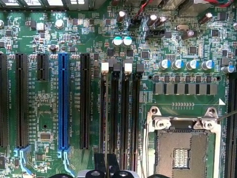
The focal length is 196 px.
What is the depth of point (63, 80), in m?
0.18
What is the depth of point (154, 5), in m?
0.18
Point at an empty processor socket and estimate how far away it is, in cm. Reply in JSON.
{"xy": [181, 154], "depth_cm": 19.2}
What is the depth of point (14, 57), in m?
0.19
